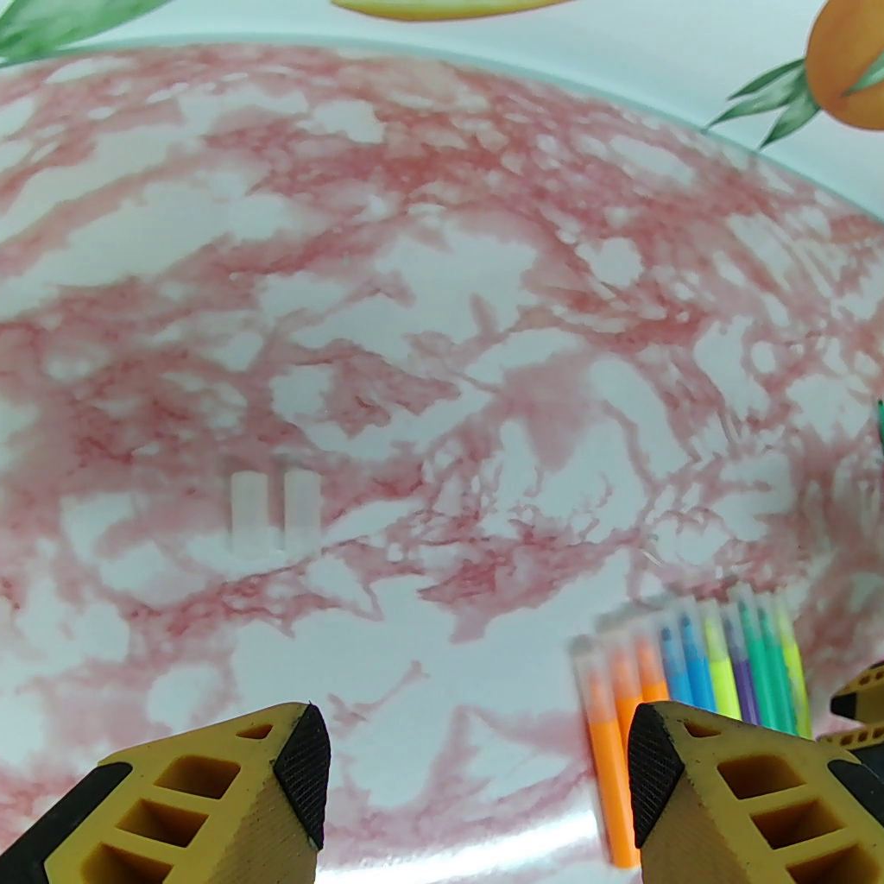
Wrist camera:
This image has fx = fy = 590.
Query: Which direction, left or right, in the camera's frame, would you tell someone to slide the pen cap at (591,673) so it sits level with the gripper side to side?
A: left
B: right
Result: A
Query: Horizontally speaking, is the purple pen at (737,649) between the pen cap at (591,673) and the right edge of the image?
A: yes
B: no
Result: A
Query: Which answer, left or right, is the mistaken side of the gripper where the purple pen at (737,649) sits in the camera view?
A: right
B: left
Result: B
